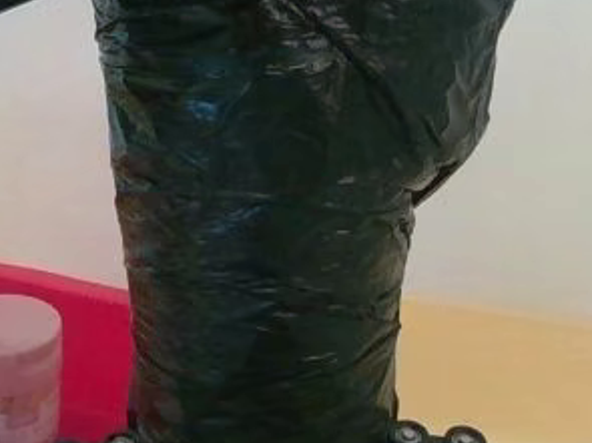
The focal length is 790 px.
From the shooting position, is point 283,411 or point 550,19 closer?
point 283,411

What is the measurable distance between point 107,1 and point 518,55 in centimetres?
32.9

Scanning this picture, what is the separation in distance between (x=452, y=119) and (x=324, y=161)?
0.020 metres

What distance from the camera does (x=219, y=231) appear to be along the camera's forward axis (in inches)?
4.26

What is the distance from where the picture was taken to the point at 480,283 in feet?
1.450

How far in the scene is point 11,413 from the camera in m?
0.313

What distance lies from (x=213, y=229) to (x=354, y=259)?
20mm

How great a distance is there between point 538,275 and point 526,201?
0.043m

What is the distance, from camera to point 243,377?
120 millimetres

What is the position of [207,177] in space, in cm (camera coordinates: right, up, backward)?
(-1.2, 0.6, -10.5)

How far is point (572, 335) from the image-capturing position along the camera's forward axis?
407 millimetres

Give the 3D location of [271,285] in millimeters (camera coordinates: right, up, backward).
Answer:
(-4, -9, -112)

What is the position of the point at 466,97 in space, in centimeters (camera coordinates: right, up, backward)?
(2.3, 1.7, -11.0)

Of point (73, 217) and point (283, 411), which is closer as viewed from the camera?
point (283, 411)

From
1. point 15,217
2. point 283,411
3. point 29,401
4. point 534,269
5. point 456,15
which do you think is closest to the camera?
point 456,15

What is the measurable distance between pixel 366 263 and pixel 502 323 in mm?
310

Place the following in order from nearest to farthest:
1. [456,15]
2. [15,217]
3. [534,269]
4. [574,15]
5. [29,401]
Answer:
[456,15], [29,401], [574,15], [534,269], [15,217]

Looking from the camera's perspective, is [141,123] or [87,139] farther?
[87,139]

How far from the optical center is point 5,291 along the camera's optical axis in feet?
1.266

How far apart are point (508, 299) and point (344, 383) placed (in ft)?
1.106

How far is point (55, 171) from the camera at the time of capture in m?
0.457

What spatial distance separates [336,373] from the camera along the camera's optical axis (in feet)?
0.401

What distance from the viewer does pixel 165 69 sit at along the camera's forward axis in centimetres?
10.0
